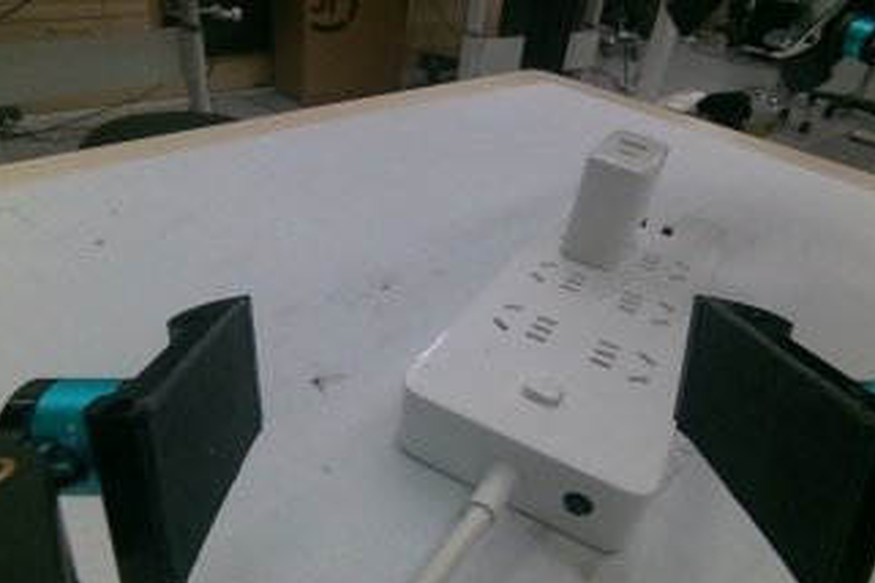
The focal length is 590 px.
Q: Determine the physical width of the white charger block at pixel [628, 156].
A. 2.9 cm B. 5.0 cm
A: A. 2.9 cm
